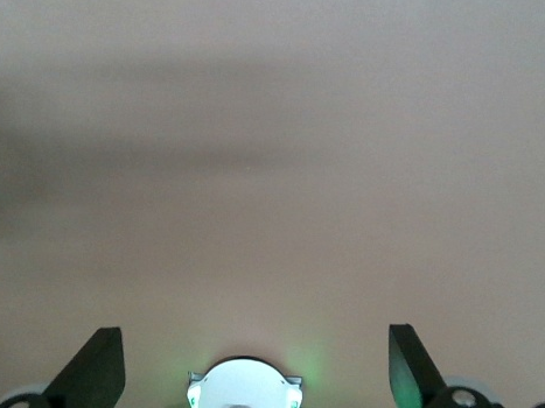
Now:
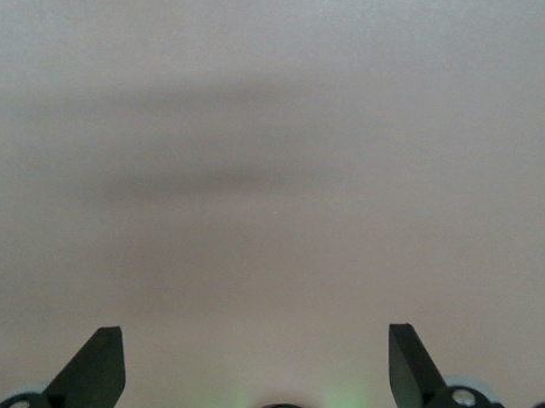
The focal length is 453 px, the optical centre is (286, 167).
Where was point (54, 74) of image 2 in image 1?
[30, 12]
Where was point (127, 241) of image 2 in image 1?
[99, 189]
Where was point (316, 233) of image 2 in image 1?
[288, 192]
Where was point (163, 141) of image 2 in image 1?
[140, 90]
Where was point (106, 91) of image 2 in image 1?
[84, 34]
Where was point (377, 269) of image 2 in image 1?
[345, 231]
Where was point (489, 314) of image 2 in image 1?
[449, 280]
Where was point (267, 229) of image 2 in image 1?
[240, 185]
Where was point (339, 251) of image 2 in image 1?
[308, 211]
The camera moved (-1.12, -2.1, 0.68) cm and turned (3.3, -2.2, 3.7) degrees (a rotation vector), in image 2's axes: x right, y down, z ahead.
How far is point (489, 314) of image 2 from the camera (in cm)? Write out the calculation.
Same point in image 1: (449, 280)
Lens distortion: small
Corrected for the turn = (449, 280) rotated by (-3.3, 2.2, -3.7) degrees = (480, 298)
Disparity in y = 298 - 314 = -16 px
Pixels from centre = 298 - 167 = 131 px
Depth = (focal length * move down - pixels from centre * move ahead) / disparity = (453 * (-2.1) - 131 * 0.68) / (-16) = (-951.3 - 89.08) / (-16) = -1040.38 / (-16) = 65.0 cm
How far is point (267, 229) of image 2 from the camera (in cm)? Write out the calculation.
Same point in image 1: (240, 185)
Lens distortion: small
Corrected for the turn = (240, 185) rotated by (-3.3, 2.2, -3.7) degrees = (259, 213)
Disparity in y = 213 - 229 = -16 px
Pixels from centre = 213 - 167 = 46 px
Depth = (focal length * move down - pixels from centre * move ahead) / disparity = (453 * (-2.1) - 46 * 0.68) / (-16) = (-951.3 - 31.28) / (-16) = -982.58 / (-16) = 61.4 cm
